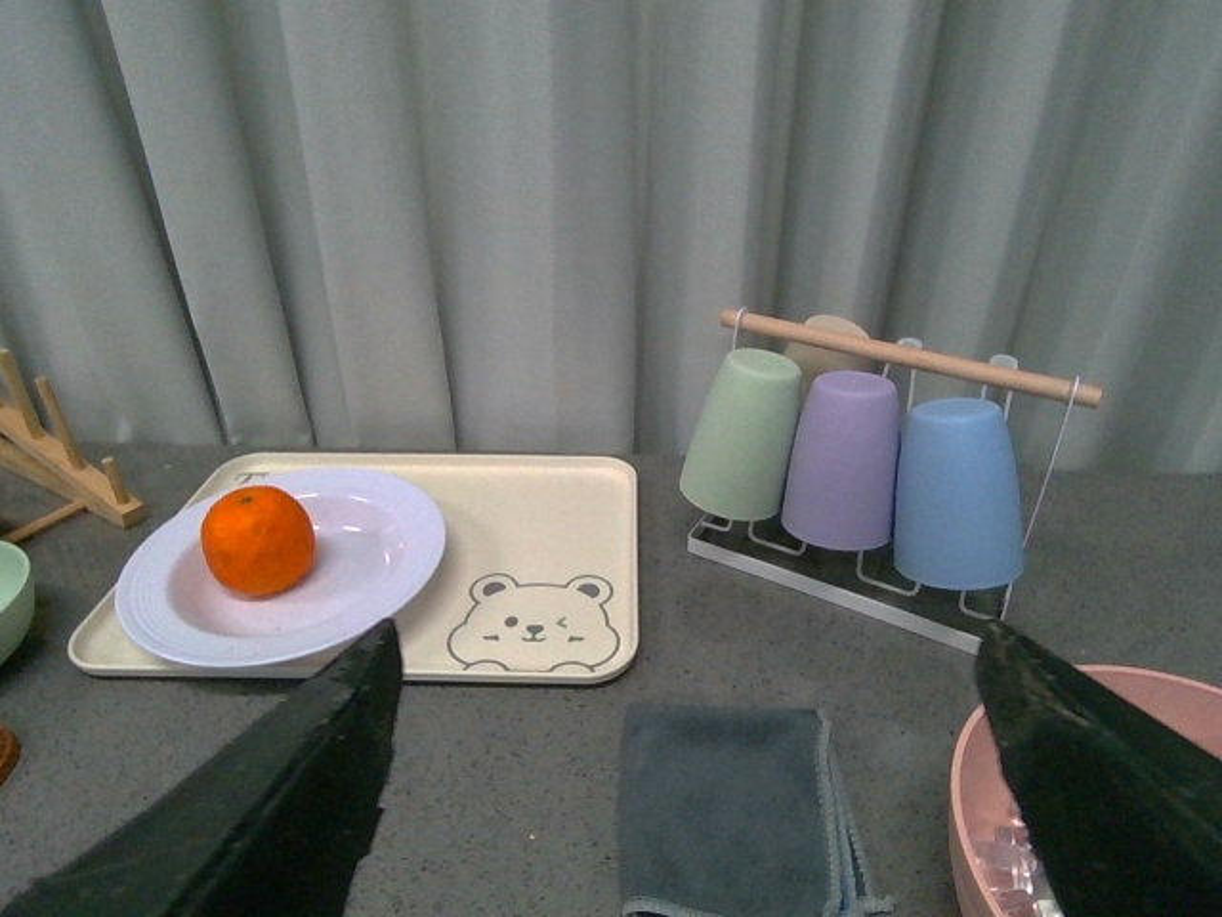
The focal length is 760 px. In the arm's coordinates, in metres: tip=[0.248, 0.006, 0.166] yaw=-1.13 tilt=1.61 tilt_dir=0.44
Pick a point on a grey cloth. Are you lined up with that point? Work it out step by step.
Grey cloth: at (734, 810)
Spot straight below the gripper: below the image
Error right in the image: about 0.051 m
Error up in the image: about 0.190 m
Image right, in the arm's axes = (cos(yaw), sin(yaw)) = (cos(-1.13), sin(-1.13)) = (0.427, -0.904)
Image up, in the arm's axes = (-sin(yaw), cos(yaw)) = (0.904, 0.427)
Move = error right * image right + error up * image up = 0.051 * (0.427, -0.904) + 0.190 * (0.904, 0.427) = (0.194, 0.035) m
Goal = tip + move = (0.248, 0.006) + (0.194, 0.035) = (0.442, 0.041) m
Length of the move = sqrt(0.194^2 + 0.035^2) = 0.197 m
Lined up (within 0.02 m)? 0.197 >= 0.02, so no
